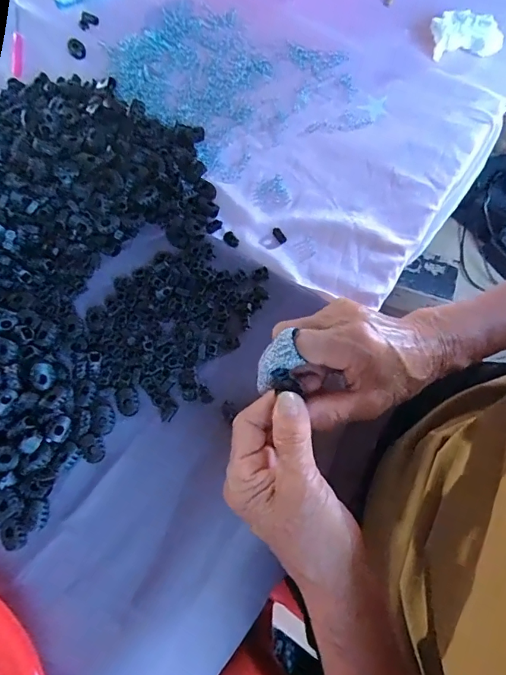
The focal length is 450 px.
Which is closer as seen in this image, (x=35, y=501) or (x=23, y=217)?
(x=35, y=501)

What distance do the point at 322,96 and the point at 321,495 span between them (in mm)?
407

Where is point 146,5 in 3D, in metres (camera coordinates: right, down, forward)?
(-0.125, -0.391, 0.528)

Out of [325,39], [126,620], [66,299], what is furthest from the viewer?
[325,39]

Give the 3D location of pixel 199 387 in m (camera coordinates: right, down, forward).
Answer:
(-0.042, 0.040, 0.359)

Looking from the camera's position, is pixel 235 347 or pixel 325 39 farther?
pixel 325 39

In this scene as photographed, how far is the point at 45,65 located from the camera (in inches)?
19.33

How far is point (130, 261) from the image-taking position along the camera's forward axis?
0.403 meters

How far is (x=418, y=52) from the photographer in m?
0.485

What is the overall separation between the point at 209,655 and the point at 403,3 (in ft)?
2.221

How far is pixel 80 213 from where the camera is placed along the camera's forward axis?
0.398m

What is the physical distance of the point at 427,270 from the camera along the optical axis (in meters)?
0.749

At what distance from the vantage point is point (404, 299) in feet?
2.479

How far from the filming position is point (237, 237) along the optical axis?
40.7 centimetres

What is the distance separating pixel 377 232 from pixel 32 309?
30.8 cm

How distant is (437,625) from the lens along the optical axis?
0.245 meters

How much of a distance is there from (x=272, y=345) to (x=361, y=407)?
0.067 m

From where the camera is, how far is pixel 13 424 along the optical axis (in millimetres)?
340

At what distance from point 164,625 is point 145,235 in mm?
311

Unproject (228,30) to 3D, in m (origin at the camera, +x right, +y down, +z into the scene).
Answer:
(-0.027, -0.345, 0.501)

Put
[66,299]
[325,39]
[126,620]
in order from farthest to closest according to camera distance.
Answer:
[325,39] > [66,299] > [126,620]

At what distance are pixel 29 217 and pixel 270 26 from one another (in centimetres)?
33.9
